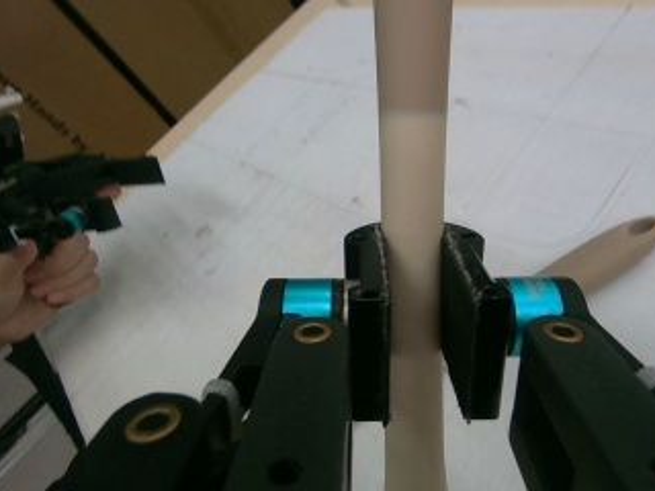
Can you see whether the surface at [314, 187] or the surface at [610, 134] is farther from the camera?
the surface at [314, 187]
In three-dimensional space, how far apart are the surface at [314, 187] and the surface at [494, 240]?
roughly 169mm
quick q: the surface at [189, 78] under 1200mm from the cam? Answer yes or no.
no
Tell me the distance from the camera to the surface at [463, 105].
roughly 349mm
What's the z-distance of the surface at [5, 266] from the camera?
roughly 324mm
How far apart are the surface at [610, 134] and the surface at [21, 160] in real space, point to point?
roughly 422mm
